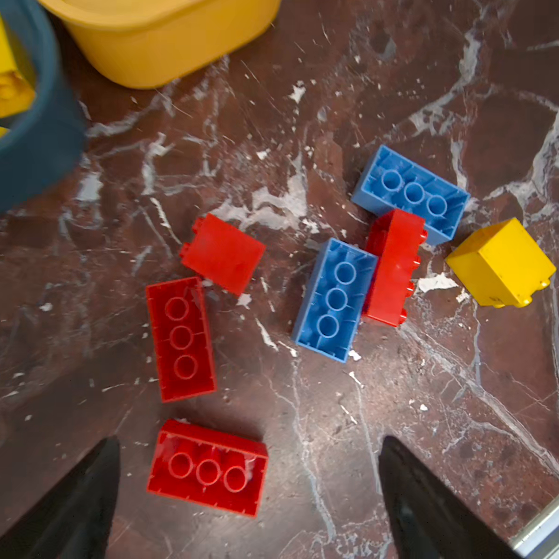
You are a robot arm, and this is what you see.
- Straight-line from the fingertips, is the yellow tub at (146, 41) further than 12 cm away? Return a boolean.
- True
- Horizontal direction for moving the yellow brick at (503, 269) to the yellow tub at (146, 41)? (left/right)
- Left
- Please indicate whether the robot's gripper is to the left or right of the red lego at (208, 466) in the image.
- Right
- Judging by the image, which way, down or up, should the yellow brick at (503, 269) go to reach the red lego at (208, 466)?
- Down
